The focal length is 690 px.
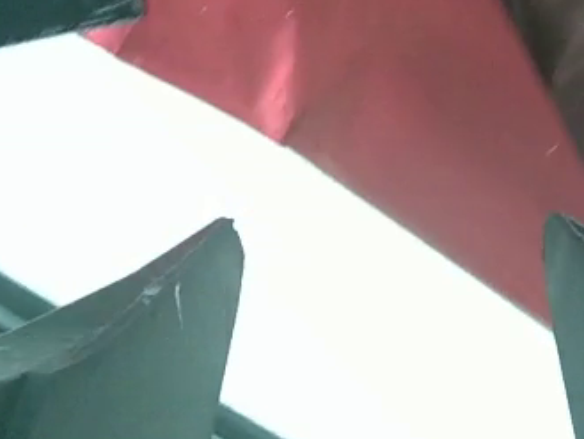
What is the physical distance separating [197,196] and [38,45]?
10.5 cm

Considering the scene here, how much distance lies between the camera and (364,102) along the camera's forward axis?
0.285 metres

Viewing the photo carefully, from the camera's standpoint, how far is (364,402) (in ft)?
1.123

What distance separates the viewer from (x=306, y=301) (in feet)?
1.103

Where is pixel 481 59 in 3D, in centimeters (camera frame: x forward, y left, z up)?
(26.2, -7.5, 6.4)

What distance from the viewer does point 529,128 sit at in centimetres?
26.3

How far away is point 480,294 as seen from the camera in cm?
30.9

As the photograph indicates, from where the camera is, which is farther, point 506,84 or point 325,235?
point 325,235

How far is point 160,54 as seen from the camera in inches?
12.45

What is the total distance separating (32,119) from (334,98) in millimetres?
158

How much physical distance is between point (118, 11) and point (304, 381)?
0.633 ft

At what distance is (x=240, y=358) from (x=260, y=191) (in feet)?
0.284

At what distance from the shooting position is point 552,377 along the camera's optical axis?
0.309 meters

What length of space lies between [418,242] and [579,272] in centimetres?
20.1

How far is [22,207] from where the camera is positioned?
370mm

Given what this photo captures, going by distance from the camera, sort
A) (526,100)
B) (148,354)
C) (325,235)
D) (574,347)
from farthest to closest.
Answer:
(325,235) > (526,100) > (574,347) > (148,354)

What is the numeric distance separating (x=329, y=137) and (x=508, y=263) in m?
0.094

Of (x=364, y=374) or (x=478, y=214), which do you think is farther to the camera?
(x=364, y=374)

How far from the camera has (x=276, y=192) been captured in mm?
325

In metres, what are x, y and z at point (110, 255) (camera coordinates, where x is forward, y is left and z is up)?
(0.362, 0.089, -0.016)

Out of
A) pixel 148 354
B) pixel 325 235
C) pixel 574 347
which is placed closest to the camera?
pixel 148 354

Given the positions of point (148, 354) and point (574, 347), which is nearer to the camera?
point (148, 354)

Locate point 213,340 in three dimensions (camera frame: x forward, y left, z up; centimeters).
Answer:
(12.5, 1.3, -2.0)
